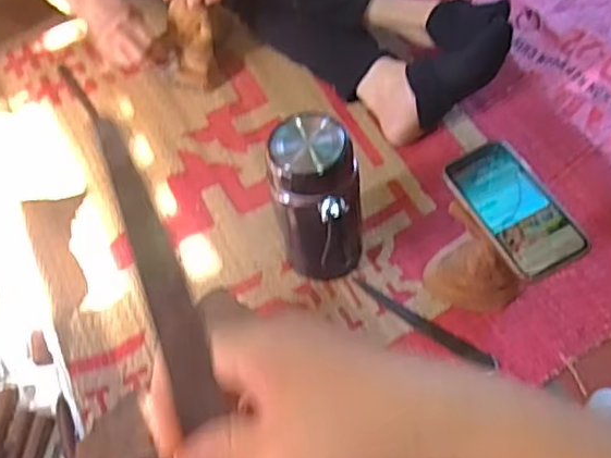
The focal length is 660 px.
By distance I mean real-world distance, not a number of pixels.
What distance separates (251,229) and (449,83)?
0.316 metres

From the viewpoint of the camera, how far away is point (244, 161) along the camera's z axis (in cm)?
90.8

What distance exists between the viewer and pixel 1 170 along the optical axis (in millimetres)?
942

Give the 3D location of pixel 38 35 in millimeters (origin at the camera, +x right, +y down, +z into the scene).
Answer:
(-427, -311, 1074)

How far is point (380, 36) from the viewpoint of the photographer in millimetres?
1020

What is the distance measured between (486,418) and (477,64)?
66.9 cm

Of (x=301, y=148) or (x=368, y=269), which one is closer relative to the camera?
(x=301, y=148)

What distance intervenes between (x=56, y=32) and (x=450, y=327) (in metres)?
0.785

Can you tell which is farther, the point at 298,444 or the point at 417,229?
the point at 417,229

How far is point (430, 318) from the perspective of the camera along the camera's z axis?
75.7cm

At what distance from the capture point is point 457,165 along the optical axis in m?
0.650

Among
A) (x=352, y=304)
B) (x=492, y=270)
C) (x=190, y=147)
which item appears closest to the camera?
(x=492, y=270)

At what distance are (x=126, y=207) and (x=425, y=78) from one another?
0.647 m

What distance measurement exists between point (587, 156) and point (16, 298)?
29.04 inches

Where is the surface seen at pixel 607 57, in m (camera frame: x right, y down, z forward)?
(0.427, -0.244, 0.909)

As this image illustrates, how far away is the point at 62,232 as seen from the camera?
860 mm

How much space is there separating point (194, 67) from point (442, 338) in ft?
1.719

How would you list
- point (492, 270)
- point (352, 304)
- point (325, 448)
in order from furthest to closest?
point (352, 304) → point (492, 270) → point (325, 448)

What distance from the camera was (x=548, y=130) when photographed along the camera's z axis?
34.31 inches

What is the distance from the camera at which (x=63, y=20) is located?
3.580ft

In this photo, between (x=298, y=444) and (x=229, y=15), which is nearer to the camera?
(x=298, y=444)

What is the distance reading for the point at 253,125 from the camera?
3.091 feet

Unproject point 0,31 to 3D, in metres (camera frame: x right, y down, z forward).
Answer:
(-0.493, -0.321, 1.088)
